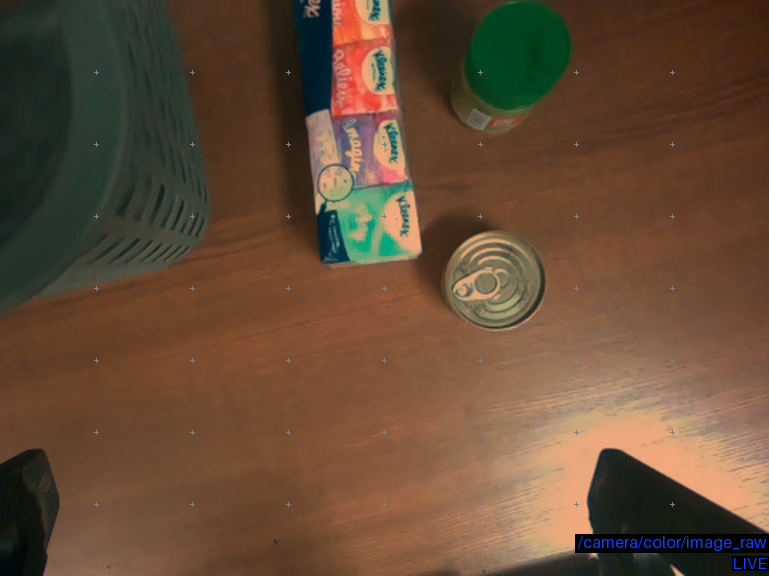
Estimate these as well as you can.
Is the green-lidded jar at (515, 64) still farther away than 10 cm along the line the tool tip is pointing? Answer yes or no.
Yes

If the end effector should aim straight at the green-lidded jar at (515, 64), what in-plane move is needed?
Slide 12.5 cm right and 6.3 cm up.

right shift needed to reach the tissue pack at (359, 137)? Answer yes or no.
Yes

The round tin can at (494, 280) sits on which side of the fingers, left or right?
right

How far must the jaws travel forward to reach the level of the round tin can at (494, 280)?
It's 29.2 cm.

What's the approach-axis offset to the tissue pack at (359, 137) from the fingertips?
The tissue pack at (359, 137) is 31.8 cm ahead.

